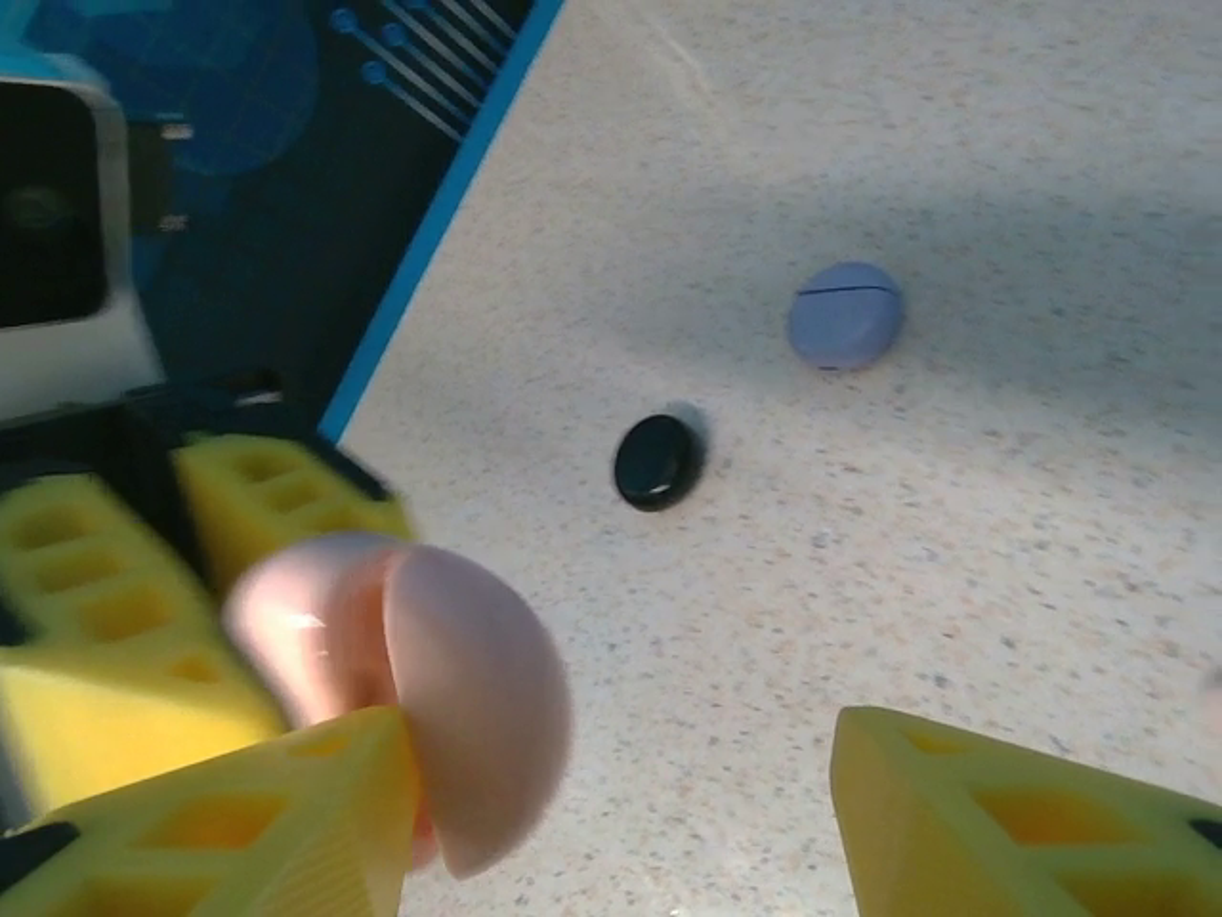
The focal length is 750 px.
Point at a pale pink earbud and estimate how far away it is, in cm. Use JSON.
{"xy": [350, 619], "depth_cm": 9.0}
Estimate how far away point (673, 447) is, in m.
0.358
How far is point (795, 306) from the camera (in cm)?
33.5
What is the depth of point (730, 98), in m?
0.451
